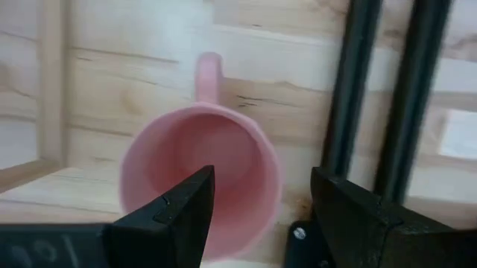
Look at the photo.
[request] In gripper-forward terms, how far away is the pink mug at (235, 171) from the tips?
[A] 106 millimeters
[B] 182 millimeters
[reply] A
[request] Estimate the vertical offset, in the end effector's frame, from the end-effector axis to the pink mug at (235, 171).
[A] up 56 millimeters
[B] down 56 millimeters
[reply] B
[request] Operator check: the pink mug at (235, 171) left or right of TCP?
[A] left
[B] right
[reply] A
